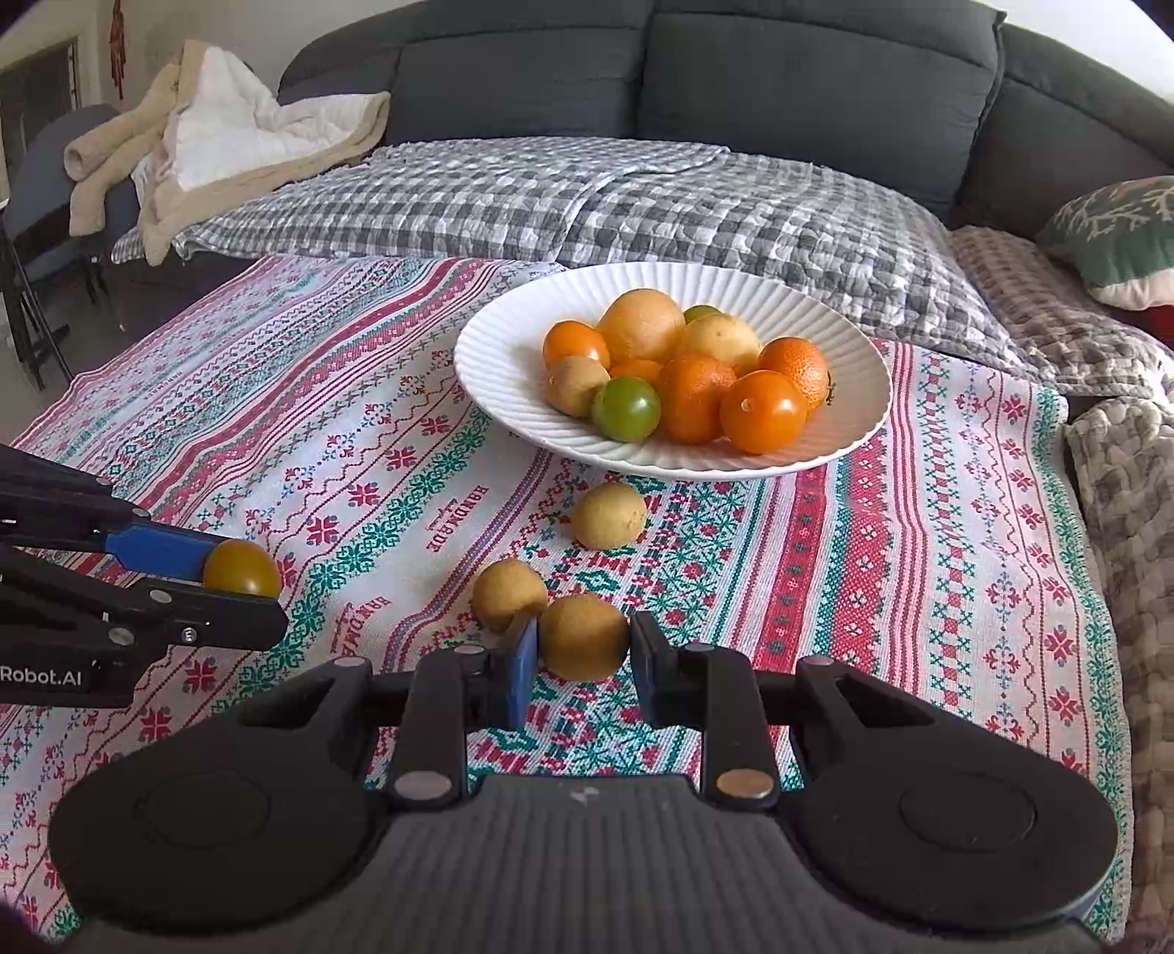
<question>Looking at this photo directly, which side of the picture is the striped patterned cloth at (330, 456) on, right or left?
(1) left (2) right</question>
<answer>1</answer>
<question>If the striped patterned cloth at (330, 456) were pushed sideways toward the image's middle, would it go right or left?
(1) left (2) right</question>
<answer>2</answer>
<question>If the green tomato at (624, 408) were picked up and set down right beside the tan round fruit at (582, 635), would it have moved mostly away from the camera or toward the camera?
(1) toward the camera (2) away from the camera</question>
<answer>1</answer>
